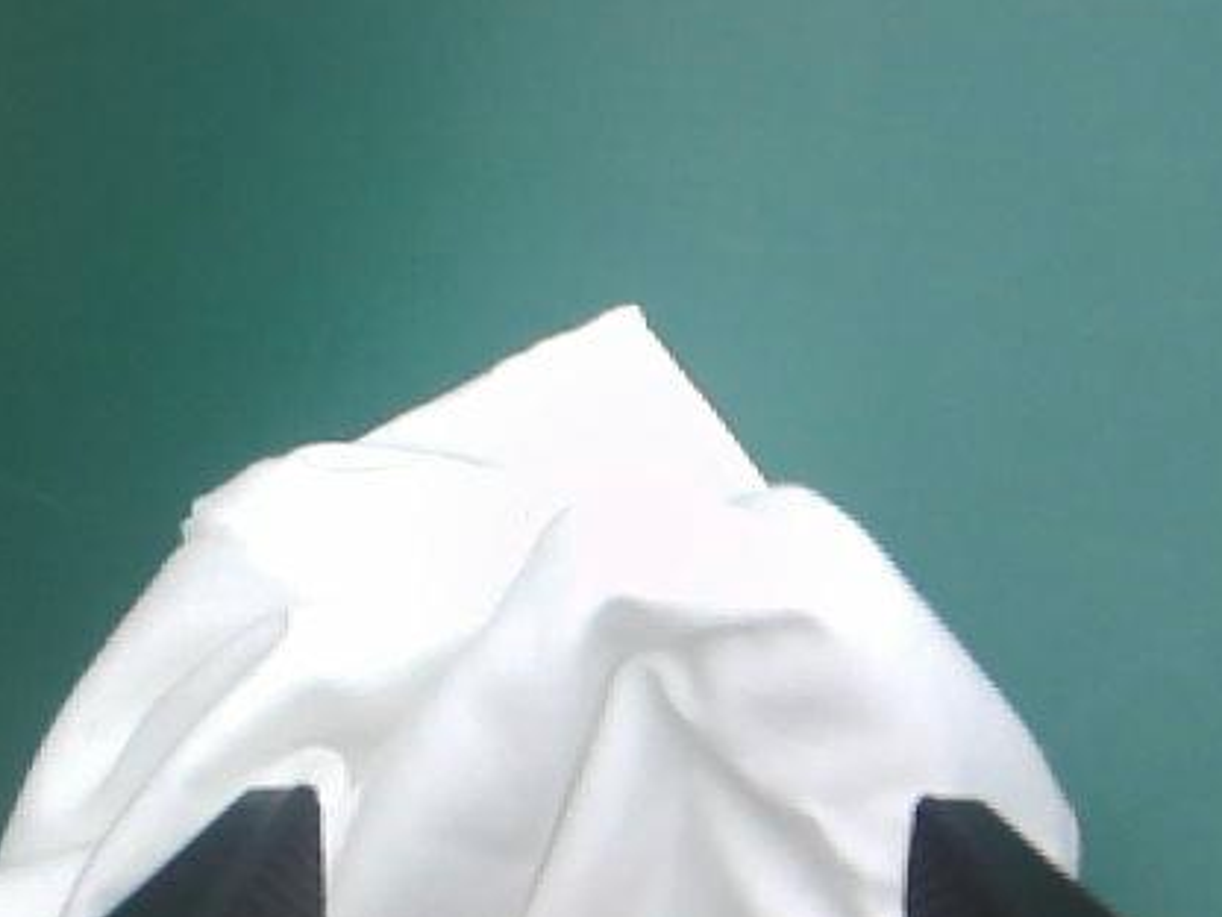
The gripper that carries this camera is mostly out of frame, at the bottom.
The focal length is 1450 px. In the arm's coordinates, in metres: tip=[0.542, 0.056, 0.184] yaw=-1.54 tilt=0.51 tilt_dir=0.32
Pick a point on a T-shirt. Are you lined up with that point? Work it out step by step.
T-shirt: pixel (574, 668)
Where the gripper would land: (676, 833)
Gap right in the image ≈ -0.011 m
Gap up in the image ≈ 0.020 m
Image right, in the arm's axes = (cos(yaw), sin(yaw)) = (cos(-1.54), sin(-1.54)) = (0.031, -1.000)
Image up, in the arm's axes = (-sin(yaw), cos(yaw)) = (1.000, 0.031)
Move = gap right × image right + gap up × image up = -0.011 × (0.031, -1.000) + 0.020 × (1.000, 0.031) = (0.020, 0.012) m
Target = tip + move = (0.542, 0.056) + (0.020, 0.012) = (0.562, 0.068) m
Distance to move = √(0.020² + 0.012²) = 0.023 m
Lined up (within 0.02 m)? 0.023 ≥ 0.02, so no
